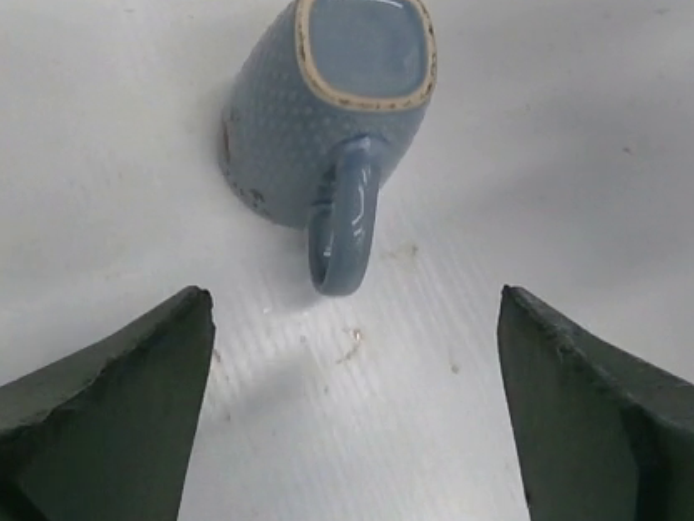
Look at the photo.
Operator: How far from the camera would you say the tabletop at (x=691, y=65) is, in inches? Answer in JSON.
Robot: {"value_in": 13.1}
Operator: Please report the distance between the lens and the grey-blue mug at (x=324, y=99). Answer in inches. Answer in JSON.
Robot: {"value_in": 7.0}
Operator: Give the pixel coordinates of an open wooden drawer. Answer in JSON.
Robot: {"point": null}
